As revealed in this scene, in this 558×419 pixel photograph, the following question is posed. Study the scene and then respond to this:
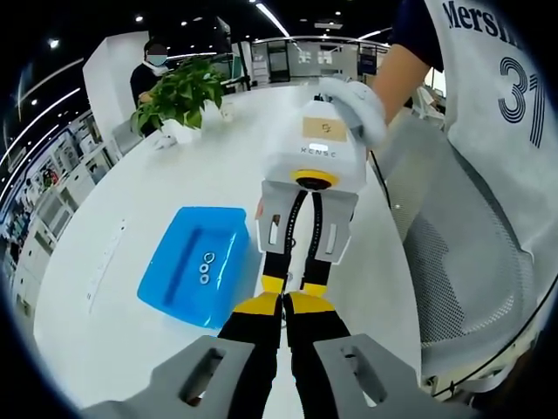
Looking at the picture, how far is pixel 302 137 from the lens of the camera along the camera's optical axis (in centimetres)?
9.4

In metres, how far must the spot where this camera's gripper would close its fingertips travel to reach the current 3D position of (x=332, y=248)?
0.059

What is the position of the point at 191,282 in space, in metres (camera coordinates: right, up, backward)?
(-0.133, -0.106, -0.231)

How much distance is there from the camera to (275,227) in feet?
0.523

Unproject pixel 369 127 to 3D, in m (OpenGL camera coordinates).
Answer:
(0.053, 0.050, -0.094)

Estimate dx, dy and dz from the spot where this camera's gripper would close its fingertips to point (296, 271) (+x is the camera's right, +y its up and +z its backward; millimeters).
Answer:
(15, -24, -122)

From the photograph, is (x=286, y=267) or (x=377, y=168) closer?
(x=286, y=267)

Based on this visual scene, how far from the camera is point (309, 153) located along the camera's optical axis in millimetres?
92

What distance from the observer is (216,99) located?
1.850 feet

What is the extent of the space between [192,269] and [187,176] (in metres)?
0.291

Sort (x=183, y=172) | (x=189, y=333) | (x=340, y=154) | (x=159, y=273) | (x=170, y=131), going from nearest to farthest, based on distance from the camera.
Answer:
(x=340, y=154)
(x=189, y=333)
(x=159, y=273)
(x=183, y=172)
(x=170, y=131)

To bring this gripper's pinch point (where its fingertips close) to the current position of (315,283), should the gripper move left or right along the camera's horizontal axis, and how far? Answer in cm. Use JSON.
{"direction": "right", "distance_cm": 2.5}

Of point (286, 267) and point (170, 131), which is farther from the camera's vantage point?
point (170, 131)

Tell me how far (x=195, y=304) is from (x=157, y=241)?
6.53 inches

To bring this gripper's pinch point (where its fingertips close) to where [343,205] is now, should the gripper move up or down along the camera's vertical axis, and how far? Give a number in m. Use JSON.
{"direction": "up", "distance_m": 0.062}

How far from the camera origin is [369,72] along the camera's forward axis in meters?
3.967

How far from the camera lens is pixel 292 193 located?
0.157 m

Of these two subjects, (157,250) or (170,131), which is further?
(170,131)

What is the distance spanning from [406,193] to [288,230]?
0.289 metres

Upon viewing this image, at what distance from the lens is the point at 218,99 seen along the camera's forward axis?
1.880 ft

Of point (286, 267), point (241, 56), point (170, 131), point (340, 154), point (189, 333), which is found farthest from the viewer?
point (241, 56)

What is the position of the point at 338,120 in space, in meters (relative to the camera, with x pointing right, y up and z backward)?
(0.033, 0.052, -0.094)

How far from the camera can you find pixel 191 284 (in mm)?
229

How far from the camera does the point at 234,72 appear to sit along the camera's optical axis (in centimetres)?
134.3

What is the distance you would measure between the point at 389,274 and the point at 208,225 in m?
0.289

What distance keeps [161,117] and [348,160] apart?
25.75 inches

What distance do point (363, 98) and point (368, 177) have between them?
1.022 feet
